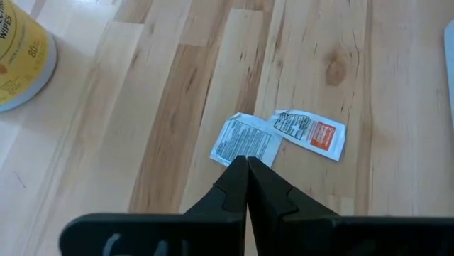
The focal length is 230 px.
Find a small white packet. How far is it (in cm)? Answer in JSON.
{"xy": [309, 130], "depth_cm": 19.2}
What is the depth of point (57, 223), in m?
0.194
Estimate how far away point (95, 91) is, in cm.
22.7
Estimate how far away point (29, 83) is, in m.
0.218
